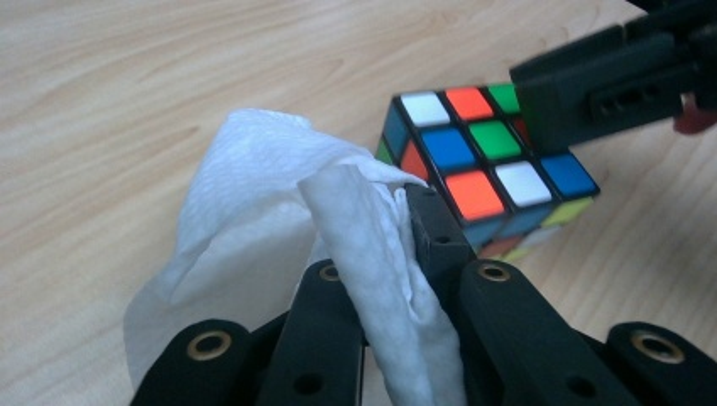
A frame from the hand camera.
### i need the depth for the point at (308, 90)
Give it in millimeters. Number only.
209

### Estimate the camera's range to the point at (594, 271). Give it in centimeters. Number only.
17.0

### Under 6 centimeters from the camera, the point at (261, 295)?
no

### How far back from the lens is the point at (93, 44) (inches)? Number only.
8.1

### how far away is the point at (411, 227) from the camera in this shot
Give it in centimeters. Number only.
8.6

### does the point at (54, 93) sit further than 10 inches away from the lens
no

